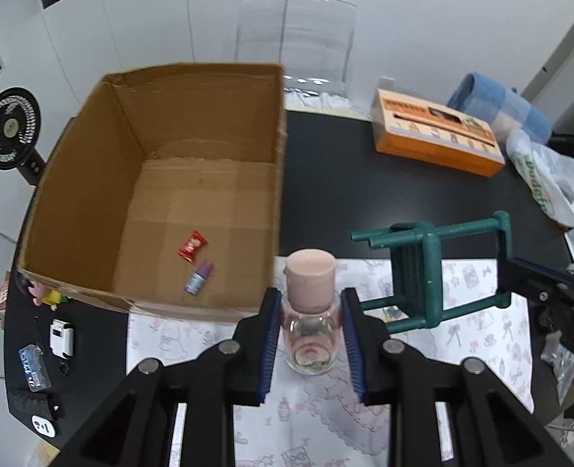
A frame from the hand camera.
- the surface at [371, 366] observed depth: 7.2 cm
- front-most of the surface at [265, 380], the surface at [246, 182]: the surface at [265, 380]
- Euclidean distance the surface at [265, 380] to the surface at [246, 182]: 41.2 cm
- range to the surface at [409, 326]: 14.0 cm
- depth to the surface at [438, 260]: 13.1 cm
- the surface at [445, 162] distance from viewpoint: 52.7 cm
